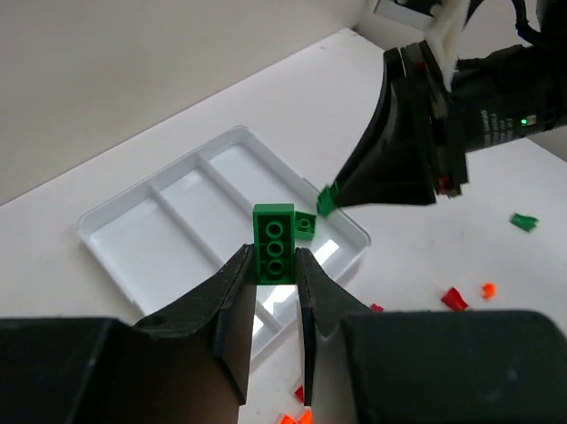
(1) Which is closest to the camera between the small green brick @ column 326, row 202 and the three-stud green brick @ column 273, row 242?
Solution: the three-stud green brick
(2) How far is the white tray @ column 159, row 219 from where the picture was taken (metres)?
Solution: around 0.477 m
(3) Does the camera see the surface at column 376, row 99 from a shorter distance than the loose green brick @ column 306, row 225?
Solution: no
